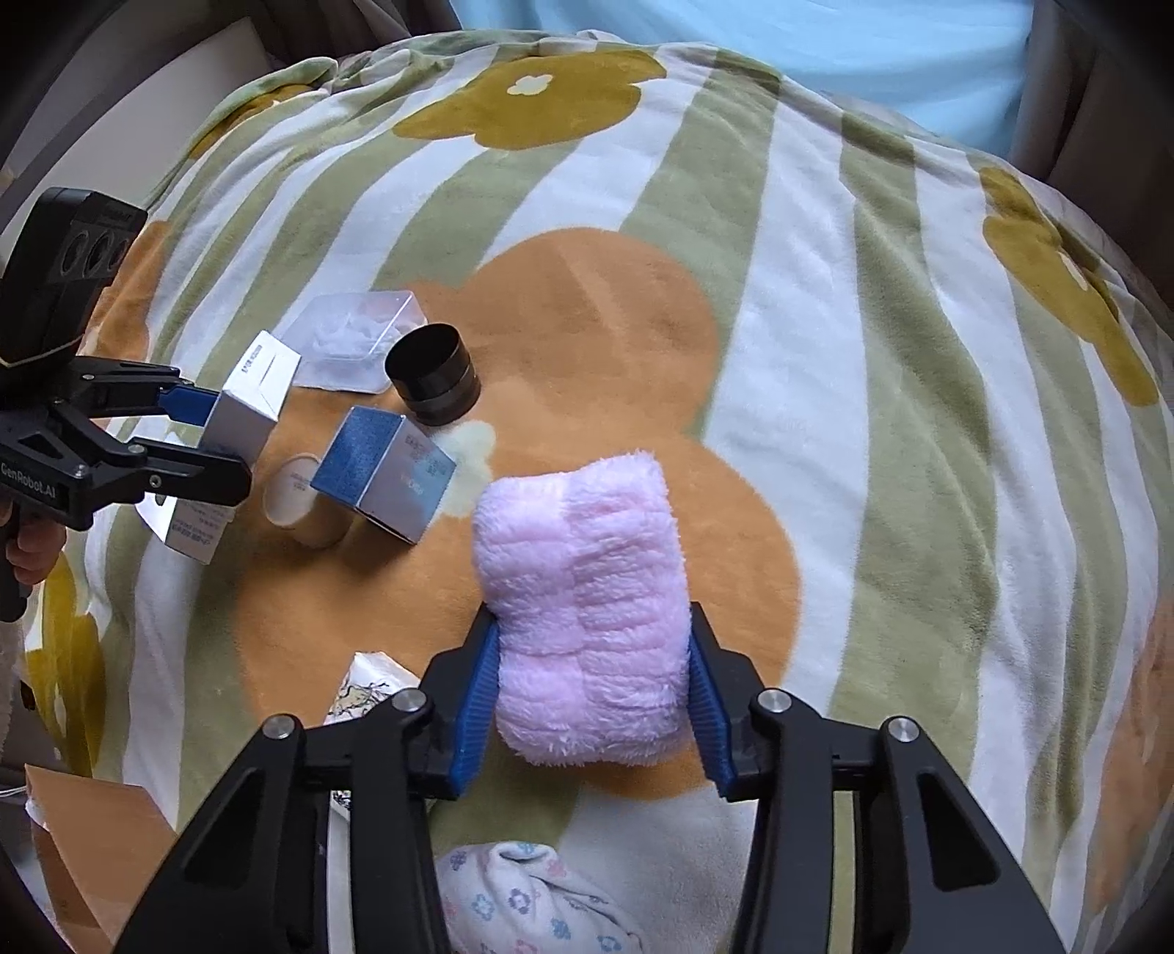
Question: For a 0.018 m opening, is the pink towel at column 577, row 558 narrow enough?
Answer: no

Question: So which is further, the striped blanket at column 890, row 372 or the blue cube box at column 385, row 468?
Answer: The striped blanket.

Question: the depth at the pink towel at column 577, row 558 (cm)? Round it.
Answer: 10 cm from the camera.

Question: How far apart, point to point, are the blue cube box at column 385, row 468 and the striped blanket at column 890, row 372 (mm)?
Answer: Roughly 219 mm.

